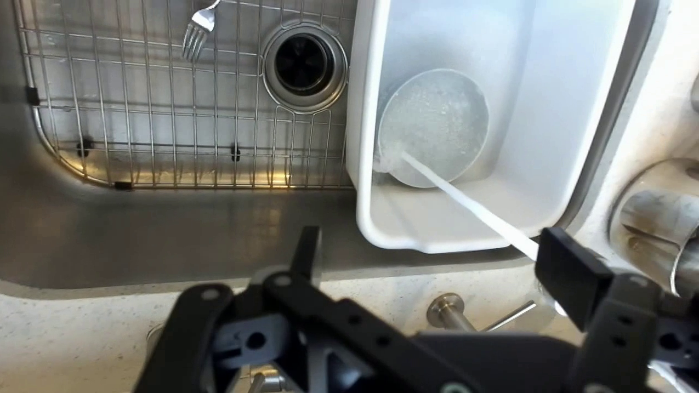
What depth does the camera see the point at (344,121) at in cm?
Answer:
about 62.1 centimetres
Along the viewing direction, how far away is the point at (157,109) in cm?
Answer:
about 54.2 centimetres
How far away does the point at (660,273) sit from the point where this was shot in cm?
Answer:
about 49.8 centimetres
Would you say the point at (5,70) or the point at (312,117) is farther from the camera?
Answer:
the point at (312,117)
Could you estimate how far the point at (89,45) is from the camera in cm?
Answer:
about 49.0 centimetres
